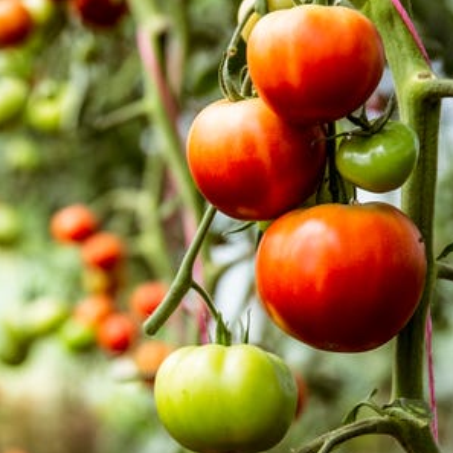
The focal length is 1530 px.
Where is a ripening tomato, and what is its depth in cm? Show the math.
Position in the image: (342, 273)
Opposite edges: (257, 279), (426, 269)
Apparent size = sqrt((426 - 257)^2 + (279 - 269)^2) = 169 px
Actual size ≈ 7.4 cm
Depth = focal length * actual size / apparent size = 1530 * 7.4 / 169 = 67.0 cm
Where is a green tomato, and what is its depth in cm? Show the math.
Position in the image: (224, 398)
Opposite edges: (154, 392), (296, 404)
Apparent size = sqrt((296 - 154)^2 + (404 - 392)^2) = 143 px
Actual size ≈ 6.6 cm
Depth = focal length * actual size / apparent size = 1530 * 6.6 / 143 = 70.6 cm
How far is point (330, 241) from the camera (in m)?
0.664
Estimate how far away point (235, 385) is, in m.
0.702
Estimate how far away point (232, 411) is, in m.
0.701
